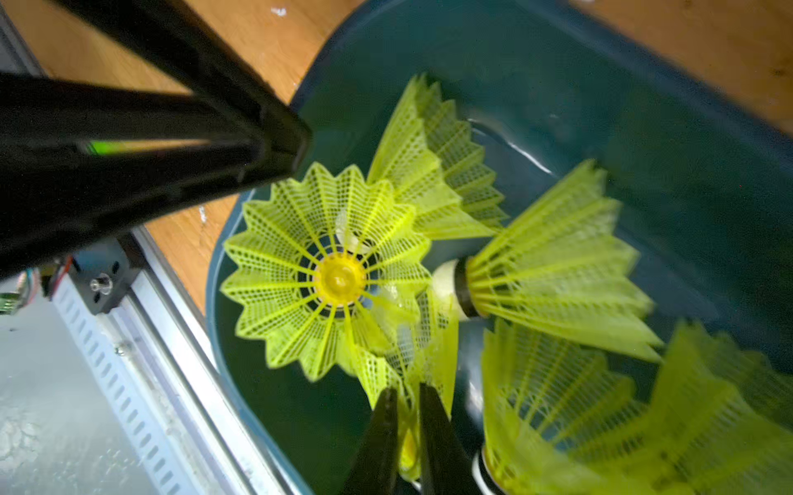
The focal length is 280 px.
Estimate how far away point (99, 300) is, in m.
0.22
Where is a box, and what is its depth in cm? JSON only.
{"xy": [643, 64], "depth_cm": 6.1}
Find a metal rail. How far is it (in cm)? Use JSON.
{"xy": [141, 342], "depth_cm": 22.4}
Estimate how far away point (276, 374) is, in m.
0.13
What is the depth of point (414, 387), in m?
0.09
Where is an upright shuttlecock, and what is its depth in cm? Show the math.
Location: (338, 278)
Edge pixels: (242, 313), (412, 228)
Apparent size = √((412 - 242)² + (313 - 228)²) = 190 px
Actual size ≈ 7.5 cm
Distance = focal length × actual size / apparent size = 280 × 7.5 / 190 = 11.1 cm
